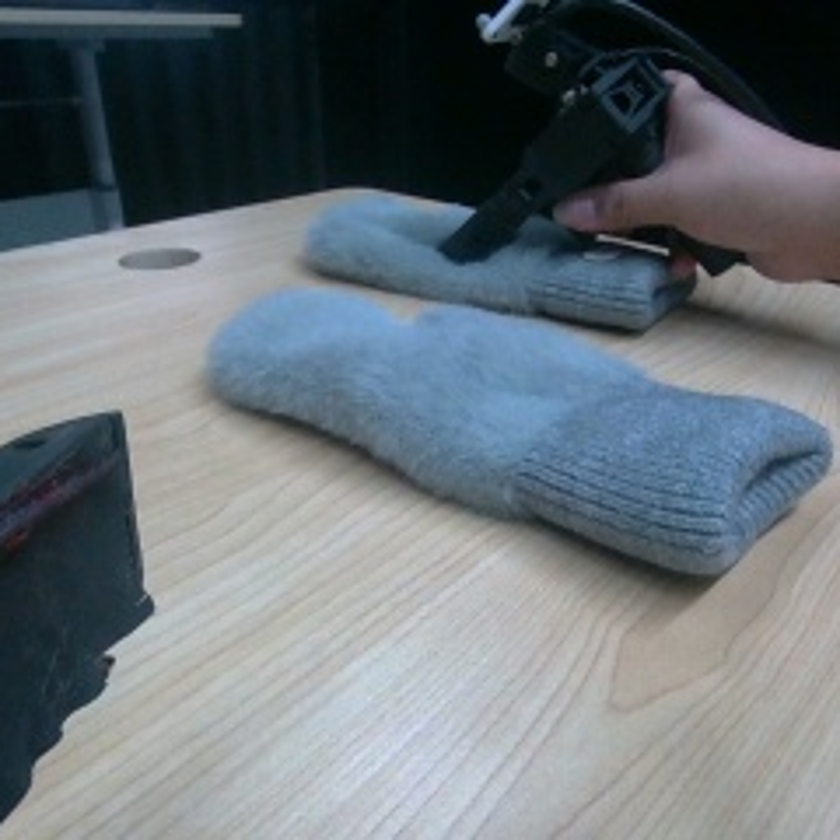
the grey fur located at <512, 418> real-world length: 21 cm.
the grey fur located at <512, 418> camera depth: 24 cm.
